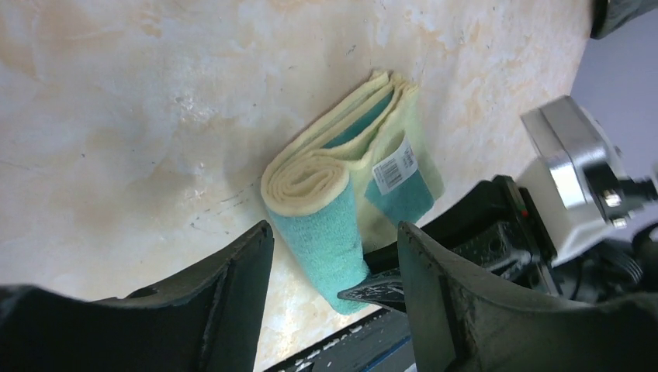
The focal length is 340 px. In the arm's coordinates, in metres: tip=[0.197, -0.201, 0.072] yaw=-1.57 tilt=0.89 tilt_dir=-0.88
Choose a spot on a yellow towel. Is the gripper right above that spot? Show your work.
Yellow towel: pixel (314, 182)
Where the gripper would land: (294, 209)
Gap right in the image ≈ 0.015 m
Gap up in the image ≈ 0.011 m
Image right, in the arm's axes = (cos(yaw), sin(yaw)) = (cos(-1.57), sin(-1.57)) = (0.001, -1.000)
Image up, in the arm's axes = (-sin(yaw), cos(yaw)) = (1.000, 0.001)
Move = gap right · image right + gap up · image up = 0.015 · (0.001, -1.000) + 0.011 · (1.000, 0.001) = (0.011, -0.015) m
Goal = tip + move = (0.197, -0.201) + (0.011, -0.015) = (0.208, -0.216) m
Distance to move = √(0.011² + (-0.015)²) = 0.019 m
Lined up (within 0.02 m)? 0.019 < 0.02, so yes
